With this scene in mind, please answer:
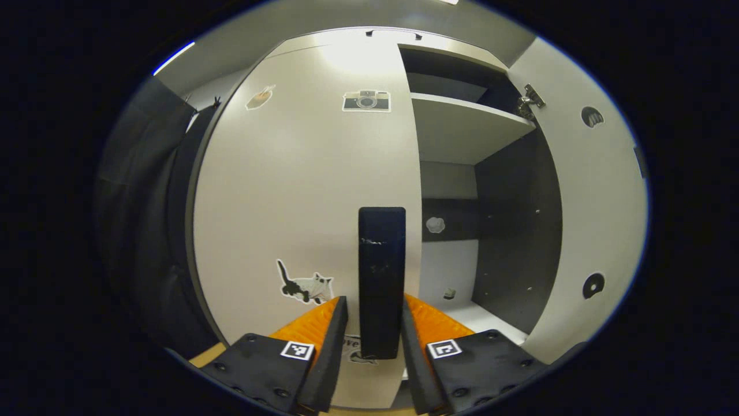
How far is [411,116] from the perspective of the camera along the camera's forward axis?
0.529 ft

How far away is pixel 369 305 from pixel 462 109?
0.317 metres

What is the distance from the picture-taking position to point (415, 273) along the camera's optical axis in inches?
5.63

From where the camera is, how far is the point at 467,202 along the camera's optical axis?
45.9 centimetres

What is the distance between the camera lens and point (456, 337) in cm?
7.2

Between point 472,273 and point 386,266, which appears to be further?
point 472,273

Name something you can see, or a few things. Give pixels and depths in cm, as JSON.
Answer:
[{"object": "white shelf", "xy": [462, 123], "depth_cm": 27.2}, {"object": "dark side wall", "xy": [514, 231], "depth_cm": 30.2}, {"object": "black bar handle", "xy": [381, 271], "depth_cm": 11.3}]

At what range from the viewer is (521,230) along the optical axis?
0.916 feet

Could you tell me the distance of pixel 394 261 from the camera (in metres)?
0.113

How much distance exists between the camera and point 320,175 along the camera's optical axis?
0.513ft

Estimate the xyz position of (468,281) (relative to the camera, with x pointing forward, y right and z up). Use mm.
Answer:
(447, 293, -234)

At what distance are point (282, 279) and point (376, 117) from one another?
20.0 centimetres

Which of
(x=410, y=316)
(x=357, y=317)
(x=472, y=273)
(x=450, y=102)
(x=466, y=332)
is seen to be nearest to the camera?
(x=466, y=332)

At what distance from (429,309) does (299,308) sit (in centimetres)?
11.9

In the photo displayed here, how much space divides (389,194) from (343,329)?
0.427 ft

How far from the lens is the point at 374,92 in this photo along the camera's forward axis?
0.167 metres

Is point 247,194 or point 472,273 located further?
point 472,273

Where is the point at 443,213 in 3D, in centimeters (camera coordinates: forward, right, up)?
(45.8, 19.8, -0.9)
